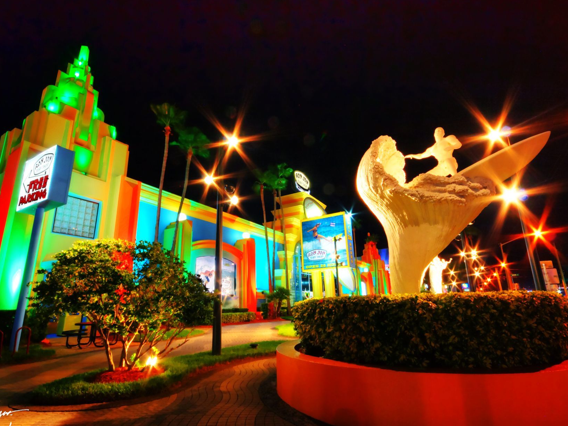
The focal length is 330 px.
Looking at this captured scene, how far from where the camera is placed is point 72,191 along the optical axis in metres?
18.6

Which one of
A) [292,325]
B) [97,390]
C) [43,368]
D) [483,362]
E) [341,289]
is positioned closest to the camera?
[483,362]

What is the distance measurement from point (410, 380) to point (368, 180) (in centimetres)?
509

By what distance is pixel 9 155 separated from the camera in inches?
683

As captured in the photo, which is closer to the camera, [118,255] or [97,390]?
[97,390]

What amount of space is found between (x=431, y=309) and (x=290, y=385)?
8.71 feet

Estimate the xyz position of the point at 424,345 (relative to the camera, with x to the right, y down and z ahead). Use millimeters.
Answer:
(1974, 1872, 4689)

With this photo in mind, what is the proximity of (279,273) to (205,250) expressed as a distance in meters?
11.7

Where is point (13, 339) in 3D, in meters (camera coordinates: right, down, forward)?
(-9.21, 4.30, 10.95)

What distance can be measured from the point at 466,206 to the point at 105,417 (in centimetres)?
839

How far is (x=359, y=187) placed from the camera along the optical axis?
28.9 ft

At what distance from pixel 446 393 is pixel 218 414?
3382 millimetres

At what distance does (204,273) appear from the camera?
25.4 m

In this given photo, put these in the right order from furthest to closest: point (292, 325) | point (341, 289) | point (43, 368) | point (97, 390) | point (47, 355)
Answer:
point (341, 289) > point (292, 325) > point (47, 355) > point (43, 368) > point (97, 390)

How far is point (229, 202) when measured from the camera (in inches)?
516

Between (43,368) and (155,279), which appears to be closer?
(155,279)

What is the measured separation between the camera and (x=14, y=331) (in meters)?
11.0

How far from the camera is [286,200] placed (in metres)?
41.3

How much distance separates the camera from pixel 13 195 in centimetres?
1632

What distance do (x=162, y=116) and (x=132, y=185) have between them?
5553 mm

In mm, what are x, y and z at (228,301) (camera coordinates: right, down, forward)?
(-4652, 7310, 27099)

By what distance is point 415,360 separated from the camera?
463 centimetres

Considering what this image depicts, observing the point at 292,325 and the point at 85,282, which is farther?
the point at 292,325
